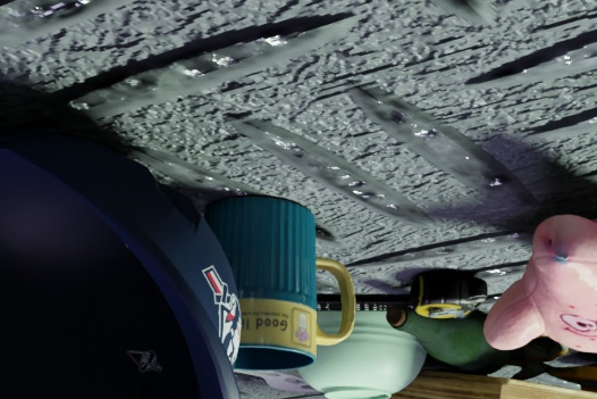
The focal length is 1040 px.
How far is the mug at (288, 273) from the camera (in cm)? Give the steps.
Opposite edges: (268, 196), (302, 368)
Actual size ≈ 12.3 cm
Size in the image = √((302 − 268)² + (368 − 196)²) = 175 px
Distance from the camera = focal length × actual size / size in the image = 1040 × 12.3 / 175 = 73.1 cm
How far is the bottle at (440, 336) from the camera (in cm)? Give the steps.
Opposite edges: (386, 313), (510, 356)
Actual size ≈ 12.3 cm
Size in the image = √((510 − 386)² + (356 − 313)²) = 131 px
Distance from the camera = focal length × actual size / size in the image = 1040 × 12.3 / 131 = 97.6 cm
